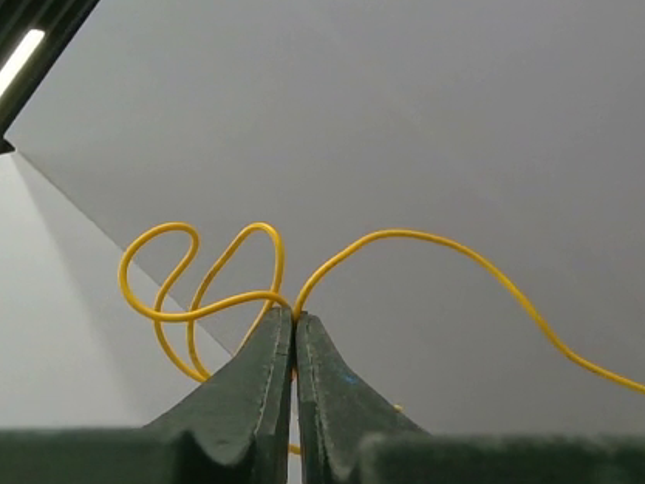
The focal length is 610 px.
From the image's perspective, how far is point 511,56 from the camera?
0.667 m

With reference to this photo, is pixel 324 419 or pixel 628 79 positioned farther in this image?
pixel 628 79

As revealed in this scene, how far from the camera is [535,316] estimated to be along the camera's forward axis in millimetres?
718

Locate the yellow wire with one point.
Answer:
(398, 232)

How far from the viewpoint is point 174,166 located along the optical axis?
0.749m

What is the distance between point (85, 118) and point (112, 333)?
0.904ft

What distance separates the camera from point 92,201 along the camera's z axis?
30.60 inches

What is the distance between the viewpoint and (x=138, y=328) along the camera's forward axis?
708 mm

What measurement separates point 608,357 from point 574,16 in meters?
0.394

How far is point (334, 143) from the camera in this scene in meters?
0.715

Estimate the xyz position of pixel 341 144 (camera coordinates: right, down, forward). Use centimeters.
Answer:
(2.1, -11.4, 71.4)

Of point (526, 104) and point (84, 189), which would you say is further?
point (84, 189)

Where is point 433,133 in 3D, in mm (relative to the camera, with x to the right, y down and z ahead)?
(126, -123, 697)

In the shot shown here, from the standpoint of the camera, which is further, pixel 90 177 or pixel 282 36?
pixel 90 177

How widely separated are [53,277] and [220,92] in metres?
0.288

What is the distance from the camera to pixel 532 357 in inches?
29.37

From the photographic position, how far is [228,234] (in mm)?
761

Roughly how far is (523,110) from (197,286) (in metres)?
0.448
